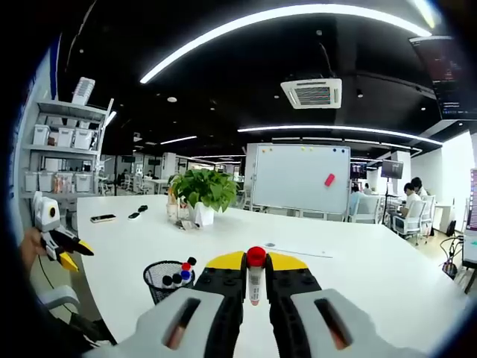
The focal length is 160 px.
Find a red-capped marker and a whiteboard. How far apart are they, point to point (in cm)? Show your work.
Red-capped marker: at (256, 255), depth ≈ 10.5 cm
Whiteboard: at (292, 171), depth ≈ 138.8 cm
Difference across the image ≈ 40.7 cm
Depth difference = 138.8 - 10.5 = 128.3 cm
Total distance = √(difference across the image² + depth difference²) = √(40.7² + 128.3²) = 134.6 cm
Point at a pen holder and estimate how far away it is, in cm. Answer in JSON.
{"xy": [153, 274], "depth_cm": 19.9}
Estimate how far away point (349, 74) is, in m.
1.625
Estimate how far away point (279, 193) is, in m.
1.445
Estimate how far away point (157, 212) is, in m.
0.927
